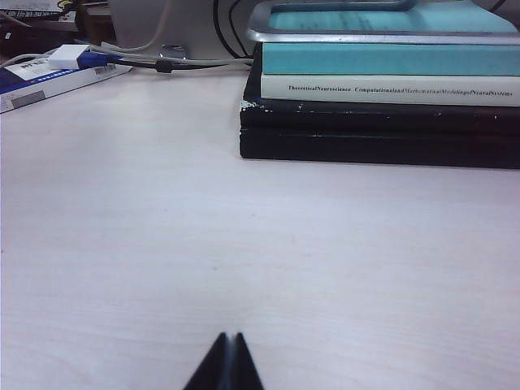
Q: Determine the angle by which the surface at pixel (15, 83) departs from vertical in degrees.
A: 87°
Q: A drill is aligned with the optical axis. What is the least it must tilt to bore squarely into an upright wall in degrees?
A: 38°
